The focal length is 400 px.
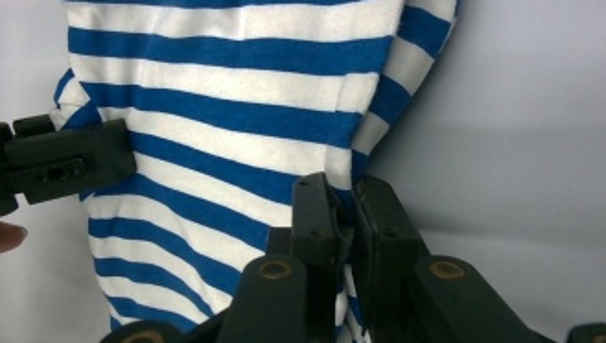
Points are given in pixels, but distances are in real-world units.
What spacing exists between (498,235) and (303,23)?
7.3cm

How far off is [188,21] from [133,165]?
0.066 metres

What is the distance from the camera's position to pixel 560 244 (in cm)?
9.6

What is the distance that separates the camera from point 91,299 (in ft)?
0.730

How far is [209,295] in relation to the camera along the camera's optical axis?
143mm

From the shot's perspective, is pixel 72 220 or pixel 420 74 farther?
pixel 72 220

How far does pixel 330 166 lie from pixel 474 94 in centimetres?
4.4

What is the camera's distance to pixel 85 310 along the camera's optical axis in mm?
227

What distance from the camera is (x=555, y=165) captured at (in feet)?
0.315

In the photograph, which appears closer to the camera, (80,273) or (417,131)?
(417,131)

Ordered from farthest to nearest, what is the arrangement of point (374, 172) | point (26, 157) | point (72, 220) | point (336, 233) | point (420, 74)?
point (72, 220) → point (26, 157) → point (374, 172) → point (420, 74) → point (336, 233)

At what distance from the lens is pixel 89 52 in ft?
0.458

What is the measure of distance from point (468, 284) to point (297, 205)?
0.117ft

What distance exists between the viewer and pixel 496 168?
0.337 ft

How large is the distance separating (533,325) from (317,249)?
0.222 feet

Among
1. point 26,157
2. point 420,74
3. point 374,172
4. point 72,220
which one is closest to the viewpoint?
point 420,74

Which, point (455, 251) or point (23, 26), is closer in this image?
point (455, 251)

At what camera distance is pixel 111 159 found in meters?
0.149

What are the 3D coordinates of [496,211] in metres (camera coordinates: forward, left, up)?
(0.103, -0.050, -0.010)

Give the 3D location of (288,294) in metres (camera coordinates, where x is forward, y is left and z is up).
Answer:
(0.062, 0.002, -0.019)

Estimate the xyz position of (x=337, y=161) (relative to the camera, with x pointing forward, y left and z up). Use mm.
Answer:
(93, -8, 2)

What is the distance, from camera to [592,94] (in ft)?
0.299

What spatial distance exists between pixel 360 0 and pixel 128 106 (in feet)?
0.340
